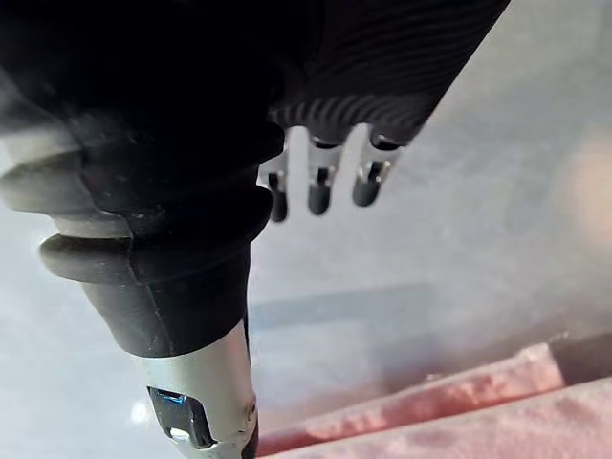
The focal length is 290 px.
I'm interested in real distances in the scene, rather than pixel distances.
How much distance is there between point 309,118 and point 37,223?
0.339 m

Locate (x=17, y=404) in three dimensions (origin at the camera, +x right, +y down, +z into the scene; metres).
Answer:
(-0.337, 0.196, 0.338)

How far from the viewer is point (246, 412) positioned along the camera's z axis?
0.339 feet

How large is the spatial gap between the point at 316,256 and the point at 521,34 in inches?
10.75

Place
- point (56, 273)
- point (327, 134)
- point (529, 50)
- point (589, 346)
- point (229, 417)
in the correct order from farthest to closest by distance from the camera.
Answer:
point (589, 346) > point (529, 50) > point (327, 134) > point (229, 417) > point (56, 273)

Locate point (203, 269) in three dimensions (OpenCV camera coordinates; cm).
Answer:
(-2.2, 0.6, 6.6)

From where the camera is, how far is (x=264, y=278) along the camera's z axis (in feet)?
0.991

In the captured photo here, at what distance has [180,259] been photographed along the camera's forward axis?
0.194ft

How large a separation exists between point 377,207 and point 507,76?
0.538 ft

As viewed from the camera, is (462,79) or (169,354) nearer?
(169,354)

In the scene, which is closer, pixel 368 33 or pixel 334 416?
pixel 368 33

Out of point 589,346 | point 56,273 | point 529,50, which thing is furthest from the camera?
point 589,346

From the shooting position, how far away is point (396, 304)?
30.7cm

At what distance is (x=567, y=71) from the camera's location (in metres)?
0.259

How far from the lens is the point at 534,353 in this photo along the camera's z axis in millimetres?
303

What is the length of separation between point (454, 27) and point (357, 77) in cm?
2.3

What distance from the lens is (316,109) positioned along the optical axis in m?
0.089

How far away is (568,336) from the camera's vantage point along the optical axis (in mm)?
310

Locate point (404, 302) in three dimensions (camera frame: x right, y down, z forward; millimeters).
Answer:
(112, 65, 306)

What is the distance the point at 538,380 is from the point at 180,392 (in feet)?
1.130

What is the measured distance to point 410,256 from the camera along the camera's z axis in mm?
296

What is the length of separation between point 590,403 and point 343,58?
35.8cm

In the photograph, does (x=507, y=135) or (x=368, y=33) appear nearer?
(x=368, y=33)
